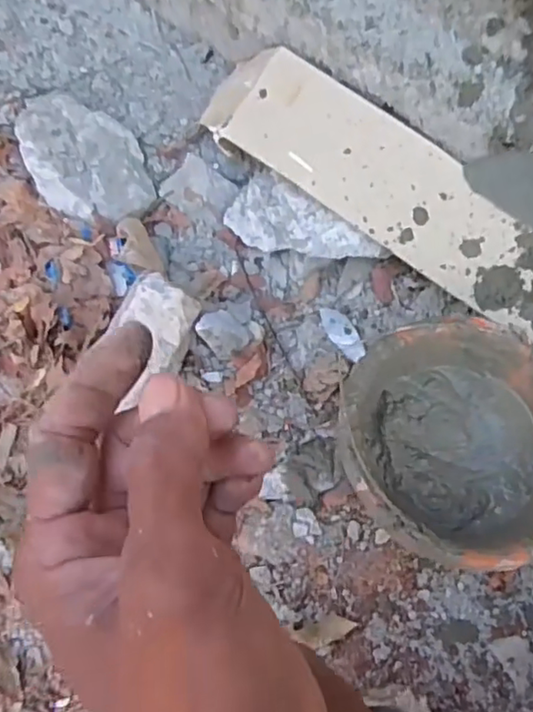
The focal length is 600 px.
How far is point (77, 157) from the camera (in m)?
0.81
